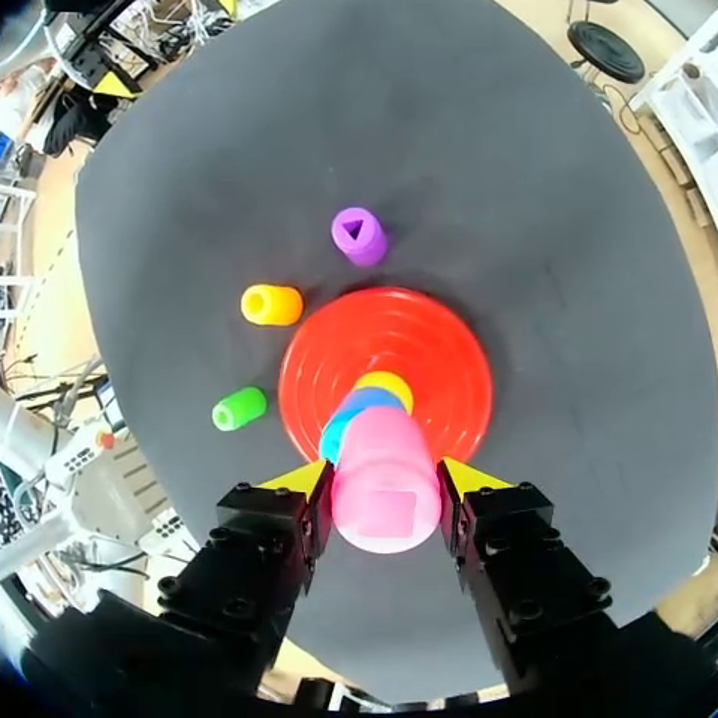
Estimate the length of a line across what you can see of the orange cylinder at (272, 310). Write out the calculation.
Real span ~ 2.9 cm
Endpoints: (272, 284), (272, 325)
Span in pixels = 325 - 284 = 41 px
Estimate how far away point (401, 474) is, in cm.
8.5
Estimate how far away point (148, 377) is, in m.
0.277
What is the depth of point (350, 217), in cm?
19.4
